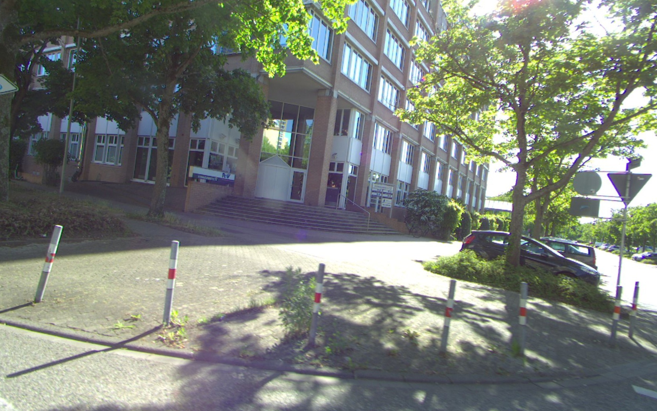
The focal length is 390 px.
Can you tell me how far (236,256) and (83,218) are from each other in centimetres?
332

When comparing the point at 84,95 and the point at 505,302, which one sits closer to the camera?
the point at 505,302

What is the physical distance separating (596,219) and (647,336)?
2900mm

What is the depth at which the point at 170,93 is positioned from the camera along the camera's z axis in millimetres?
12791

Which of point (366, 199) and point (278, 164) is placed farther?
point (366, 199)

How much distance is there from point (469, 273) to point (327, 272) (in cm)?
446

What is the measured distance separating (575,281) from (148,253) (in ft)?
33.1

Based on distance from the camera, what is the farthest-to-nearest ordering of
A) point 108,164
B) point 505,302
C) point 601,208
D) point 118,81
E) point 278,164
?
point 108,164 > point 278,164 > point 118,81 > point 601,208 > point 505,302

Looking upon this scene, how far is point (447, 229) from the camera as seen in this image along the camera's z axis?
2968cm

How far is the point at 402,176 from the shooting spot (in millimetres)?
34582

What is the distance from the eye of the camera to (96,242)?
7.78 meters

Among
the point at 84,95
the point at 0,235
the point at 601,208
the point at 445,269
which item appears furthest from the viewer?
the point at 84,95

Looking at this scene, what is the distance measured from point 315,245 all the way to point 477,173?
5697cm

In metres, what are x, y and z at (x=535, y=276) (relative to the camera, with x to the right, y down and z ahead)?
(5.40, 1.78, 10.36)

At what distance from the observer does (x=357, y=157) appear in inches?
1055

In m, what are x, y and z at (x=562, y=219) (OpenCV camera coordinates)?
(24.72, 1.38, 41.96)

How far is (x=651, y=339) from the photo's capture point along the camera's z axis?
7.08 metres

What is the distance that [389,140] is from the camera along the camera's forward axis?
31410 mm

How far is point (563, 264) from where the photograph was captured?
1135cm

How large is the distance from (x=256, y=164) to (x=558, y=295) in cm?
1618

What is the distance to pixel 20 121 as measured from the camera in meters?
18.9

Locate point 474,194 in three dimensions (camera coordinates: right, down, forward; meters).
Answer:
(23.60, -1.73, 63.80)
